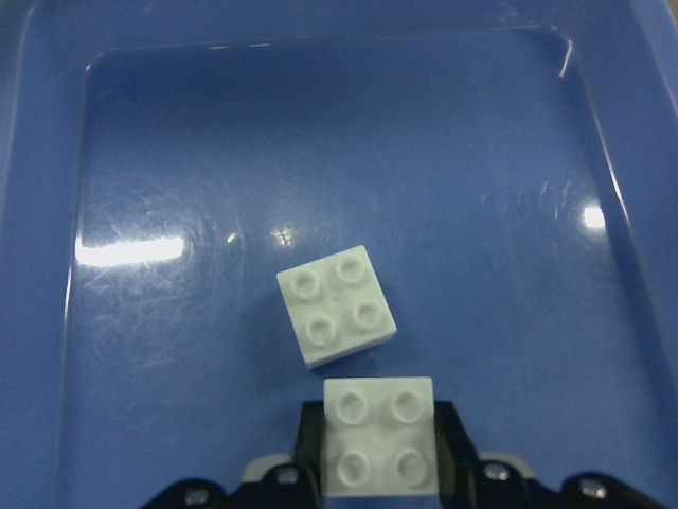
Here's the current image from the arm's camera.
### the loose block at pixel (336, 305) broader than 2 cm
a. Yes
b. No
a

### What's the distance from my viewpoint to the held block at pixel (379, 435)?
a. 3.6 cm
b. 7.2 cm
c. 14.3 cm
c

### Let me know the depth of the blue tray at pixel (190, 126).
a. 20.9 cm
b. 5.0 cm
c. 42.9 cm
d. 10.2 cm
a

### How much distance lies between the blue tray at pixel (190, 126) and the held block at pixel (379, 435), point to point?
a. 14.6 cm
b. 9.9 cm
a

